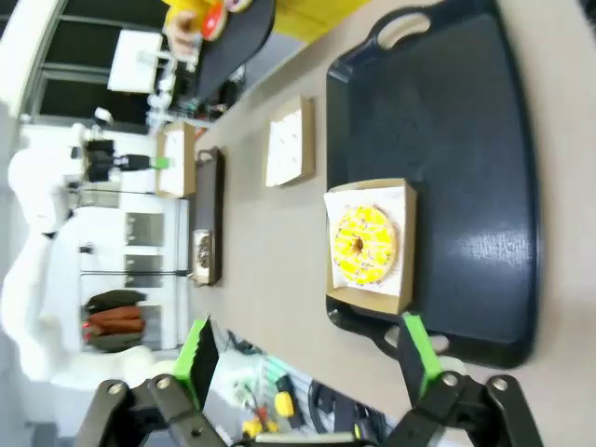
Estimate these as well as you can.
> What's the camera depth reading for pixel (239, 276)?
773 millimetres
> How far off is pixel (260, 335) from pixel (528, 236)?
560 millimetres
> Pixel (78, 96) is how far from the camera?
3487 millimetres
